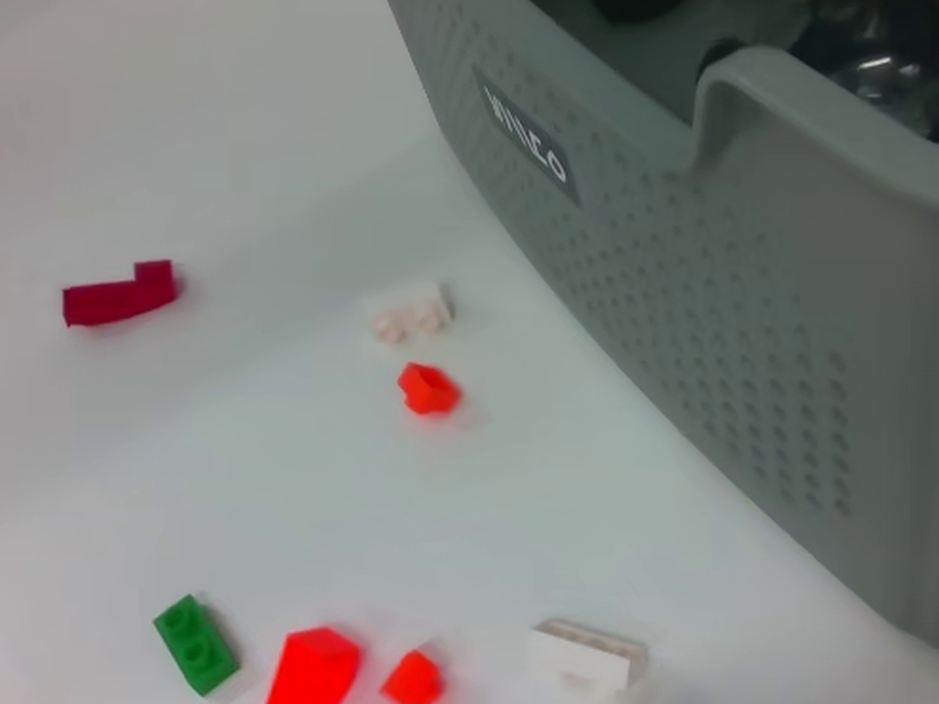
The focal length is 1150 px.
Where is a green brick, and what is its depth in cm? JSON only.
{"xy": [188, 632], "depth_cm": 38.5}
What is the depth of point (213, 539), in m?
0.415
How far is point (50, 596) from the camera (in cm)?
42.4
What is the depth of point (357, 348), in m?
0.445
